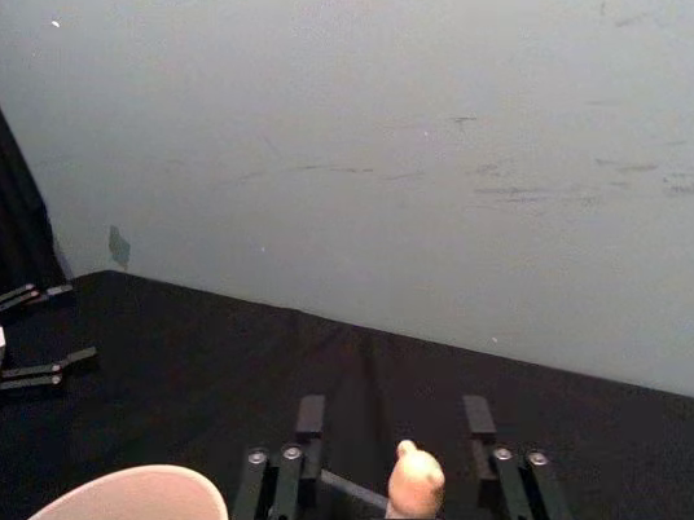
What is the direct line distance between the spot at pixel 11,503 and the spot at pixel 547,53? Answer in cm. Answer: 52.6 centimeters
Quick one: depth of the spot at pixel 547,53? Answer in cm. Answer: 34.9 centimeters
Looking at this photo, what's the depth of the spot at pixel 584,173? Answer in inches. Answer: 14.5 inches
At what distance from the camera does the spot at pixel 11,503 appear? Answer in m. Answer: 0.406 meters
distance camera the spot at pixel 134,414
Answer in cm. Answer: 48.9 centimeters
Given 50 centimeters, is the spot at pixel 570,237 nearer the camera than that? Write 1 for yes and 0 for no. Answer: 1
